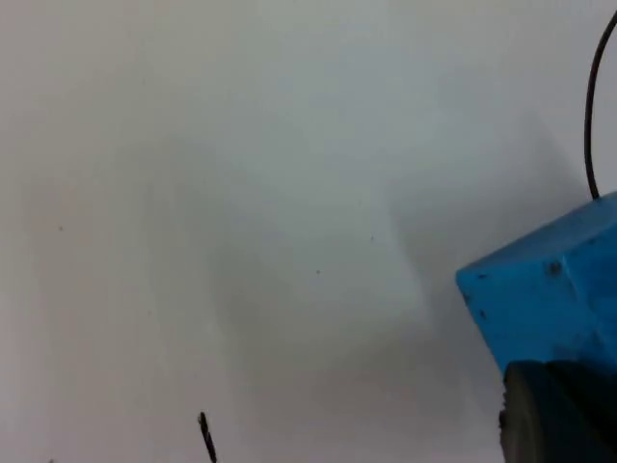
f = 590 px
estimated depth of the surface at column 273, row 290 - 15 cm
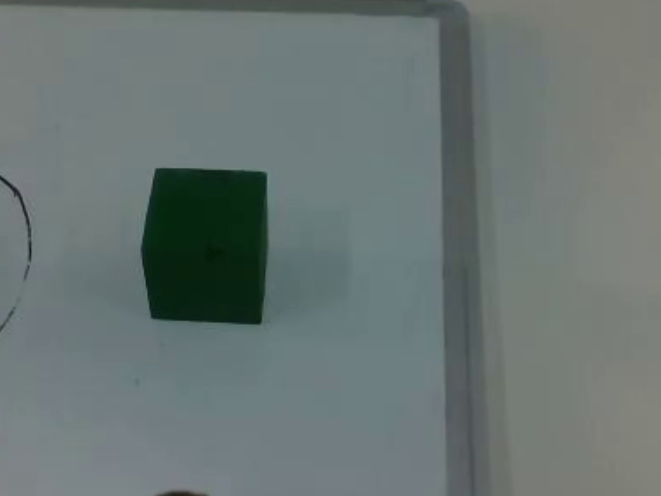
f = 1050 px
estimated depth of the green cube @ column 207, row 245 - 42 cm
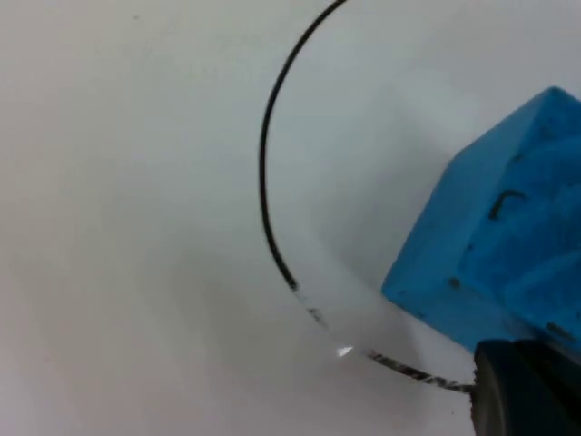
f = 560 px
estimated depth of the blue cube @ column 499, row 246 - 11 cm
